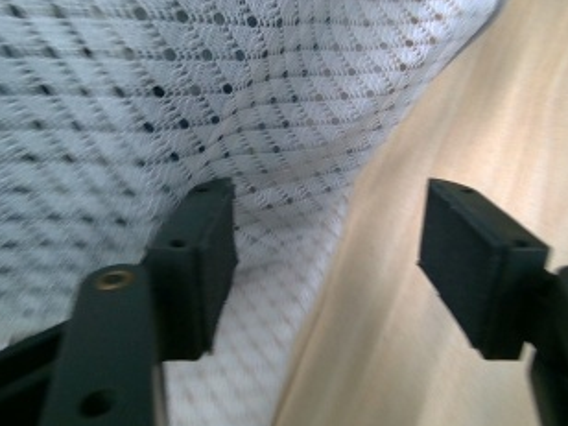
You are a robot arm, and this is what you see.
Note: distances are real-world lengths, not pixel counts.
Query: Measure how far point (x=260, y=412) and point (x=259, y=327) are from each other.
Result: The actual distance between point (x=260, y=412) and point (x=259, y=327) is close to 2.5 cm.
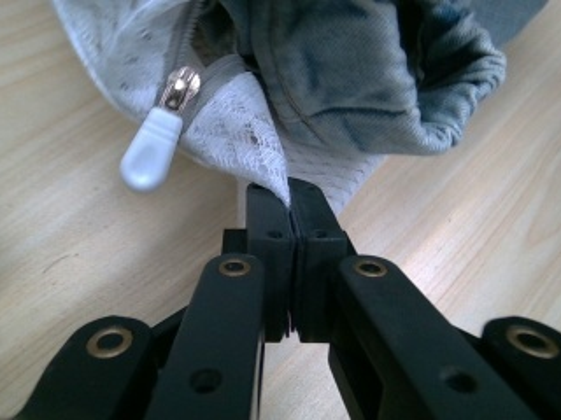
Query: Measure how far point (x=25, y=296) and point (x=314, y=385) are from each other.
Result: The actual distance between point (x=25, y=296) and point (x=314, y=385) is close to 10.0 cm.
